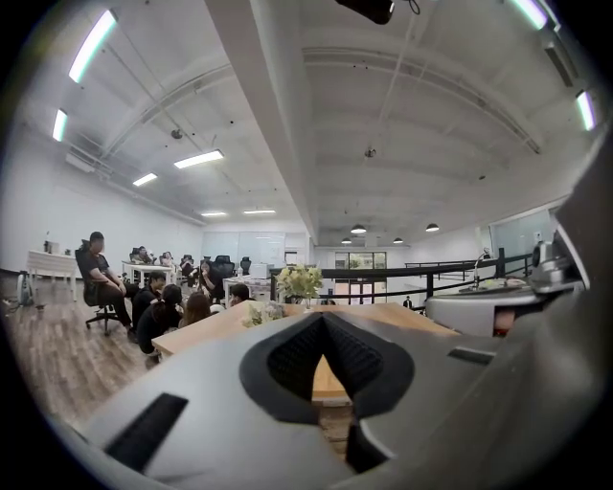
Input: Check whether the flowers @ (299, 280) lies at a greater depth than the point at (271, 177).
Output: No.
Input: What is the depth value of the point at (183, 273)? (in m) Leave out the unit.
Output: 4.402
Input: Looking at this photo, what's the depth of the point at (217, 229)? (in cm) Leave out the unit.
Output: 587.7
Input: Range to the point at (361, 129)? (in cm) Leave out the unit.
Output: 238.2
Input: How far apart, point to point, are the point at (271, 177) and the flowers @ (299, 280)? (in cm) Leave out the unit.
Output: 440.4
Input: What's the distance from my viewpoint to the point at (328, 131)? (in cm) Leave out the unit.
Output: 252.8
